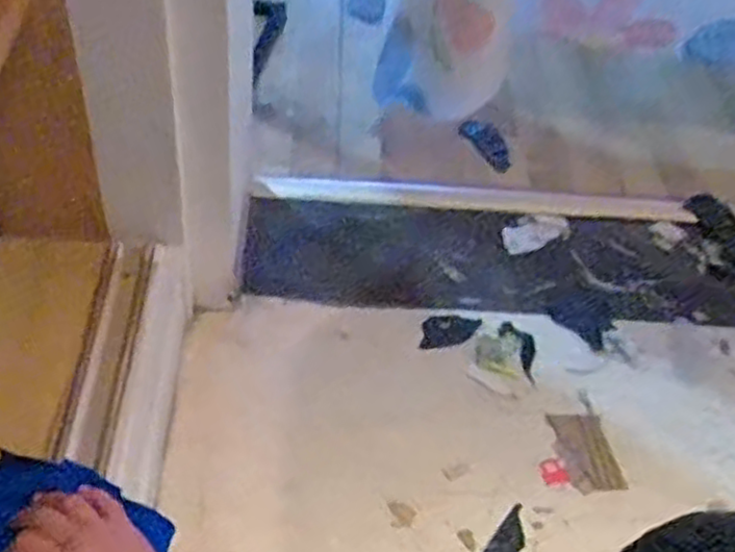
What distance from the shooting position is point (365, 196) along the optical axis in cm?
104.5

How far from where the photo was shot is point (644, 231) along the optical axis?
106.5cm

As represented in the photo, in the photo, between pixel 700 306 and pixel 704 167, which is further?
pixel 704 167

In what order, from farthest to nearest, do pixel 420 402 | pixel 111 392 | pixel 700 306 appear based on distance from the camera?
pixel 700 306 > pixel 420 402 > pixel 111 392

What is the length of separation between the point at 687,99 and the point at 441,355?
0.590m

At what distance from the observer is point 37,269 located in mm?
736

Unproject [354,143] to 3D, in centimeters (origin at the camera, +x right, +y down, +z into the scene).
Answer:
(-2.4, -19.0, 113.4)

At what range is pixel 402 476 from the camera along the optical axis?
78.9cm

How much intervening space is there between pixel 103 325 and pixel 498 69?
0.629 meters

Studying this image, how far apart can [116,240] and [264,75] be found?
600 millimetres

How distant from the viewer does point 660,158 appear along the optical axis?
49.22 inches

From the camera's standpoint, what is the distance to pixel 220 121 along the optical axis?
714 millimetres

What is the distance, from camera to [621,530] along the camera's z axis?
0.759 metres

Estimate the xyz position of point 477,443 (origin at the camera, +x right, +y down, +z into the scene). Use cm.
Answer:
(11.6, 18.1, 82.2)

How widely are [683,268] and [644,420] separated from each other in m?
0.251

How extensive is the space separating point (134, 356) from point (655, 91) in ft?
2.876

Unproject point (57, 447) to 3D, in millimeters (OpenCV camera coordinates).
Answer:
(-268, 148, 607)

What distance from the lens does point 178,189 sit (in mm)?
737

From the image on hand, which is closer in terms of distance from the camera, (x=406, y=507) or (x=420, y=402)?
(x=406, y=507)

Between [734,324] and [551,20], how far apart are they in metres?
0.472

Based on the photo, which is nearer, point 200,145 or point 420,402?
point 200,145

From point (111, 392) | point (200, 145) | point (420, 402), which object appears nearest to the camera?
point (111, 392)

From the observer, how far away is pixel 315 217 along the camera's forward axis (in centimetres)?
103.7
